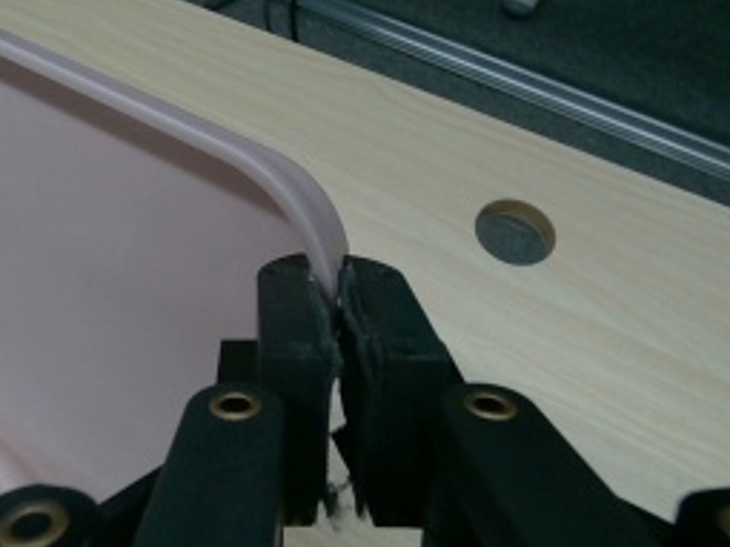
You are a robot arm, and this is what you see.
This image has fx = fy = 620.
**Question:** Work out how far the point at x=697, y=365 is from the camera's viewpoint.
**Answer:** 0.380 meters

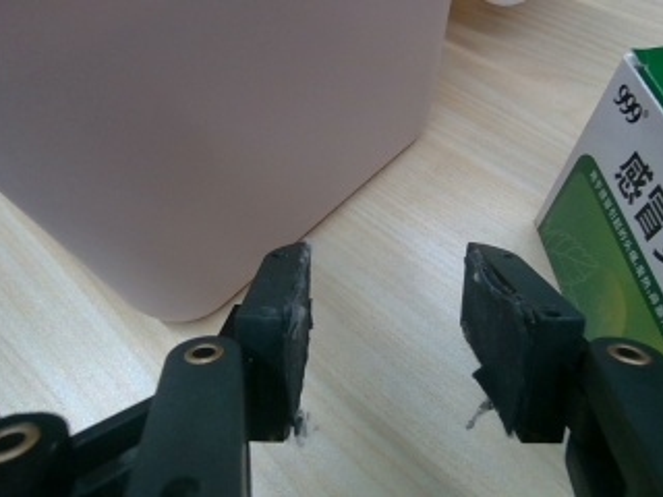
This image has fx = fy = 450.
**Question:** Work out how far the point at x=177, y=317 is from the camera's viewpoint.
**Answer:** 0.153 meters

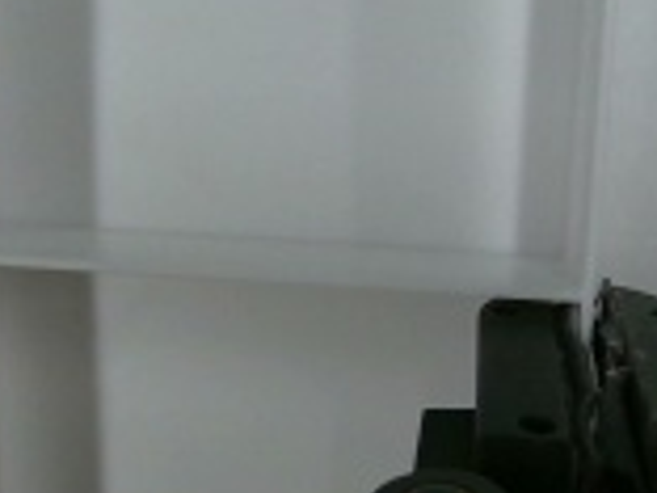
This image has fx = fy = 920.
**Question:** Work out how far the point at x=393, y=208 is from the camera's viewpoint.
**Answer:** 0.172 meters

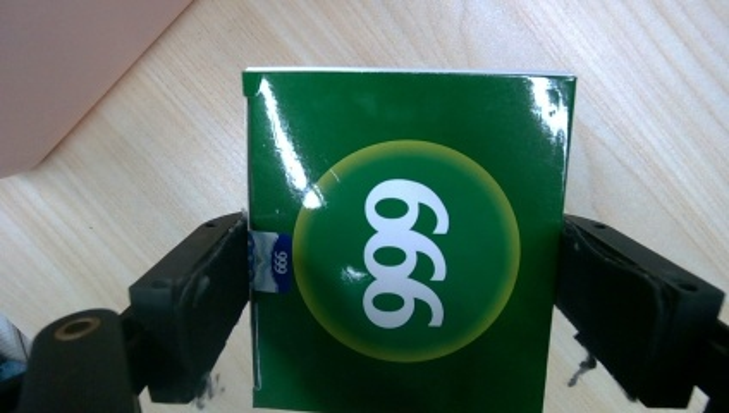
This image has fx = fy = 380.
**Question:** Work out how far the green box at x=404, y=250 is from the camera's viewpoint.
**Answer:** 0.081 meters

